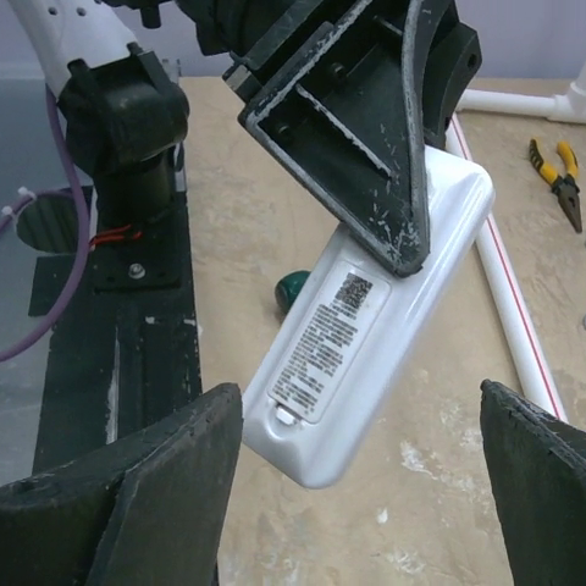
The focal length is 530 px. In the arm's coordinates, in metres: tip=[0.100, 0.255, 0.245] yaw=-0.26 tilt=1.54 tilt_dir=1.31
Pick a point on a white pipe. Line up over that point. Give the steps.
White pipe: pixel (518, 324)
Where the gripper would land: (343, 467)
Gap right in the image ≈ 0.158 m
Gap up in the image ≈ 0.203 m
Image right, in the arm's axes = (cos(yaw), sin(yaw)) = (cos(-0.26), sin(-0.26)) = (0.966, -0.257)
Image up, in the arm's axes = (-sin(yaw), cos(yaw)) = (0.257, 0.966)
Move = gap right × image right + gap up × image up = 0.158 × (0.966, -0.257) + 0.203 × (0.257, 0.966) = (0.205, 0.155) m
Goal = tip + move = (0.100, 0.255) + (0.205, 0.155) = (0.305, 0.410) m
Distance to move = √(0.205² + 0.155²) = 0.257 m
Lined up already (within 0.02 m)? 0.257 ≥ 0.02, so no
